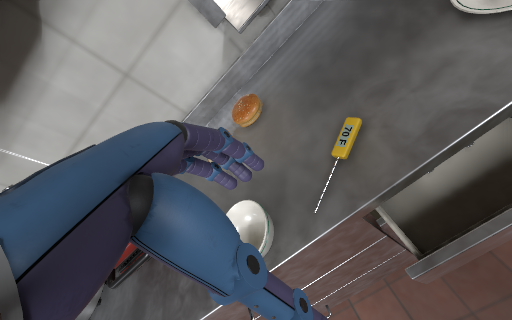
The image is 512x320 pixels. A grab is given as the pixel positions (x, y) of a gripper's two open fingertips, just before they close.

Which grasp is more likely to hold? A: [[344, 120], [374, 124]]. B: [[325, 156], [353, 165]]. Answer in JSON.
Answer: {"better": "B", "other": "off_balance"}

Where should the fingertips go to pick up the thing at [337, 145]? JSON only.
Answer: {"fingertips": [[334, 134], [355, 162]]}

